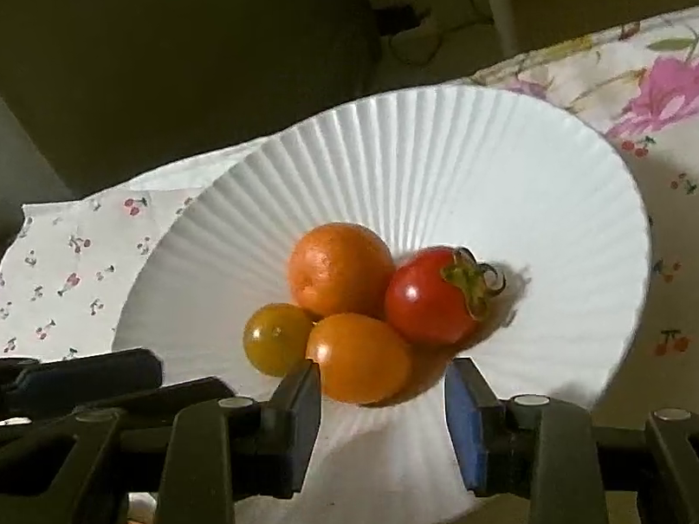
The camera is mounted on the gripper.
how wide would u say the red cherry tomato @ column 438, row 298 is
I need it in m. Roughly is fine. 0.04 metres
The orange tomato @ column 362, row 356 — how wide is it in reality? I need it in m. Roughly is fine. 0.04 metres
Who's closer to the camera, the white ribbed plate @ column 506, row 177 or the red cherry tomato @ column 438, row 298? the red cherry tomato
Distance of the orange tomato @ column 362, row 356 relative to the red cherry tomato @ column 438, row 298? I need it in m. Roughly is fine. 0.03 metres
